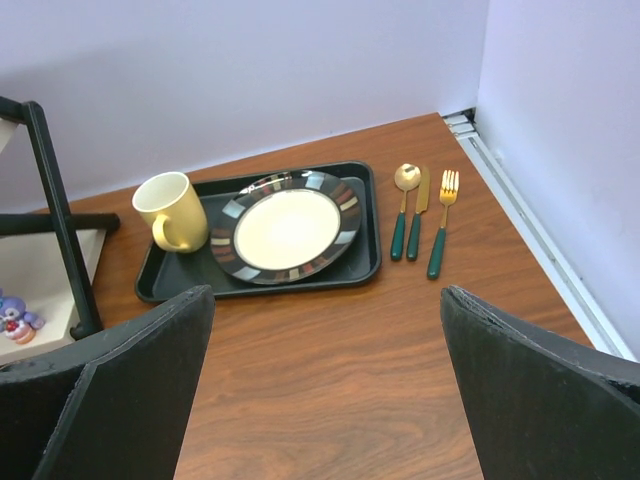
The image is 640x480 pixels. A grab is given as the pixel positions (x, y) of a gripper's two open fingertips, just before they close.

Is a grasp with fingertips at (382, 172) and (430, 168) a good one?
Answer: No

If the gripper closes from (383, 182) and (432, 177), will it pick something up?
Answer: Yes

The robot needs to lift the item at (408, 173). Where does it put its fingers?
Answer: [[391, 182], [424, 175]]

